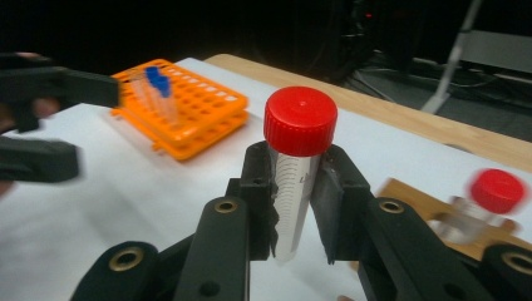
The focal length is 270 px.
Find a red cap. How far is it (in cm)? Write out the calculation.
Pixel: (301, 112)
Opposite edges: (265, 114), (334, 128)
Span in the image = √((334 - 265)² + (128 - 114)²) = 70 px
Real span ≈ 1.9 cm
Distance from the camera = focal length · real span / span in the image = 270 · 1.9 / 70 = 7.3 cm
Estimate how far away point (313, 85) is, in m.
0.530
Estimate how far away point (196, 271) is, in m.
0.050
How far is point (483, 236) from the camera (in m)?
0.157
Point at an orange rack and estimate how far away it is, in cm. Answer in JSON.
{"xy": [183, 123], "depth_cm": 33.4}
